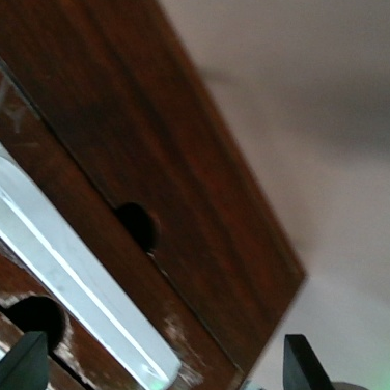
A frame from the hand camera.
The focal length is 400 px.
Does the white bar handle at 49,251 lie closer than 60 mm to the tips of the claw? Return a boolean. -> false
